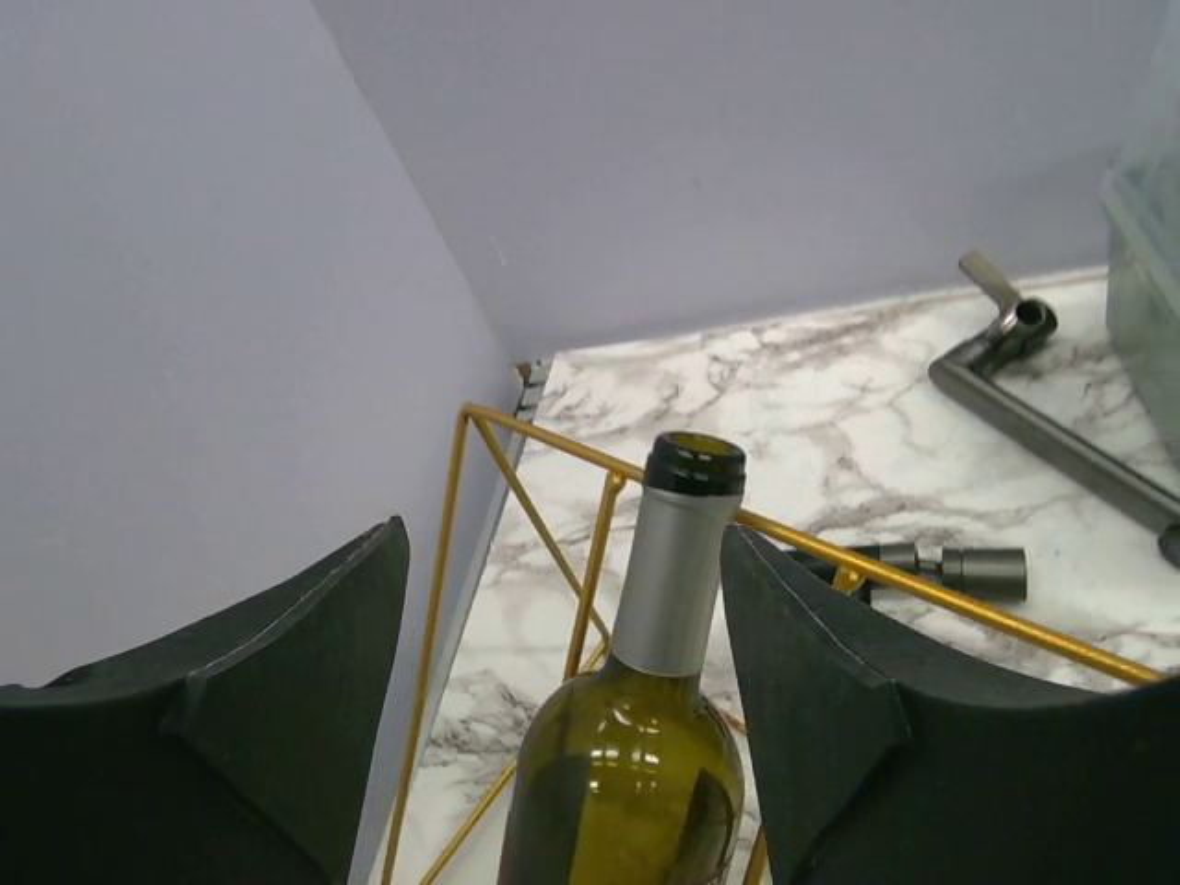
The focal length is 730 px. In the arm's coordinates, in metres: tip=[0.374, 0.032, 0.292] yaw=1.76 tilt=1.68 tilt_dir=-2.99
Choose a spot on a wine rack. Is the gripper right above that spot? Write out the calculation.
Wine rack: pixel (854, 570)
Spot straight below the gripper: (671, 737)
Error right in the picture ≈ 0.060 m
Error up in the picture ≈ 0.023 m
Picture right, in the arm's axes = (cos(yaw), sin(yaw)) = (cos(1.76), sin(1.76)) = (-0.188, 0.982)
Picture up, in the arm's axes = (-sin(yaw), cos(yaw)) = (-0.982, -0.188)
Move = error right × picture right + error up × picture up = 0.060 × (-0.188, 0.982) + 0.023 × (-0.982, -0.188) = (-0.034, 0.055) m
Target = tip + move = (0.374, 0.032) + (-0.034, 0.055) = (0.340, 0.087) m
Distance to move = √((-0.034)² + 0.055²) = 0.065 m
Lined up (within 0.02 m)? 0.065 ≥ 0.02, so no
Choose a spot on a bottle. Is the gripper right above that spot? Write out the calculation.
Bottle: pixel (629, 791)
Spot straight below the gripper: (671, 737)
Error right in the picture ≈ -0.014 m
Error up in the picture ≈ -0.014 m
Picture right, in the arm's axes = (cos(yaw), sin(yaw)) = (cos(1.76), sin(1.76)) = (-0.188, 0.982)
Picture up, in the arm's axes = (-sin(yaw), cos(yaw)) = (-0.982, -0.188)
Move = error right × picture right + error up × picture up = -0.014 × (-0.188, 0.982) + (-0.014) × (-0.982, -0.188) = (0.016, -0.011) m
Target = tip + move = (0.374, 0.032) + (0.016, -0.011) = (0.390, 0.021) m
Distance to move = √(0.016² + (-0.011)²) = 0.019 m
Lined up (within 0.02 m)? 0.019 < 0.02, so yes
